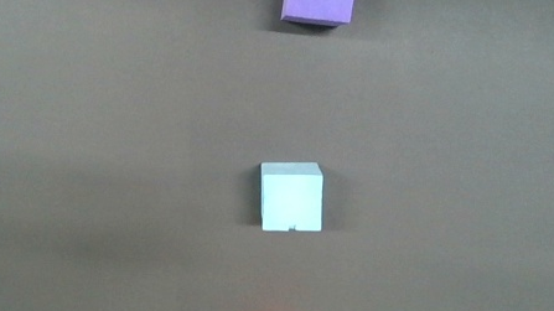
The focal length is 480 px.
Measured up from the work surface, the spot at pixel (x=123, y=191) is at 0.000 meters.
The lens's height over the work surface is 0.535 meters.
